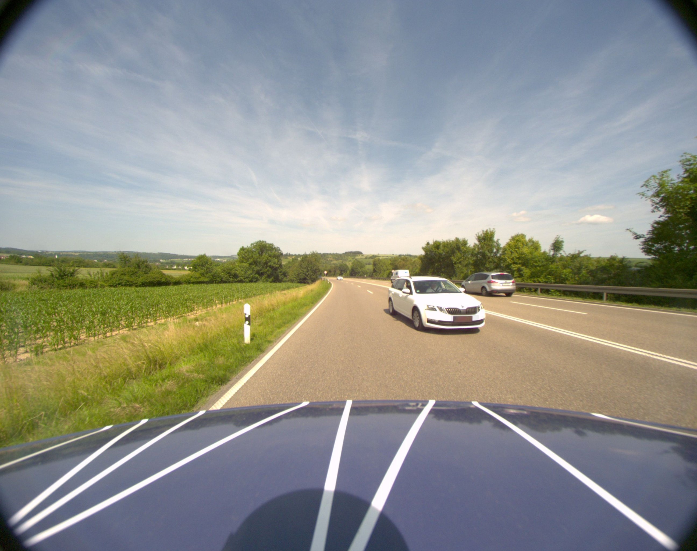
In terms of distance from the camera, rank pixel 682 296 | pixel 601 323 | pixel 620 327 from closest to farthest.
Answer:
1. pixel 620 327
2. pixel 601 323
3. pixel 682 296

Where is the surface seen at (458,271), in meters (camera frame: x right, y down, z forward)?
(14.80, -0.98, 33.34)

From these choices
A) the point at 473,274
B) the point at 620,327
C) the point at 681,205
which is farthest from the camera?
the point at 473,274

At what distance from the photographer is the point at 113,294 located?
24.2m

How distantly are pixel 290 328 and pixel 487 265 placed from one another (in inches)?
996

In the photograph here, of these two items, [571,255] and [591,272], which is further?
[571,255]

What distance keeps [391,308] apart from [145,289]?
34.0 meters

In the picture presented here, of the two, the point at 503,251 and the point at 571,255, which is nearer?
the point at 571,255

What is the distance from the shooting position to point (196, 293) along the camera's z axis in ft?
84.8

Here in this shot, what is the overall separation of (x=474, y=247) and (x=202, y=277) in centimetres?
4700

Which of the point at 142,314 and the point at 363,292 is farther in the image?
the point at 363,292

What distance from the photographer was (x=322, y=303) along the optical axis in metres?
14.9

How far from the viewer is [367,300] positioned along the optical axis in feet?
52.3

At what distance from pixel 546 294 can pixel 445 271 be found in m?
19.3

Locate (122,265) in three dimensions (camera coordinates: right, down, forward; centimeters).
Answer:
(-3362, -182, 3619)

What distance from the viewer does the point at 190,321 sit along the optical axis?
12.8 metres

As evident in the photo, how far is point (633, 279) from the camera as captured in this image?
13330 millimetres

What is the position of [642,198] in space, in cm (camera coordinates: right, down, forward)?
(1334, -364, 1116)

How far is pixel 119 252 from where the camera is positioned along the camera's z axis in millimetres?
37321

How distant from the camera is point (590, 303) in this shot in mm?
12200

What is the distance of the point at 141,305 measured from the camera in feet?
54.8

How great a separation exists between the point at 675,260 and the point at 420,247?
32.6 meters

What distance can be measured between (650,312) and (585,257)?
27.7 feet
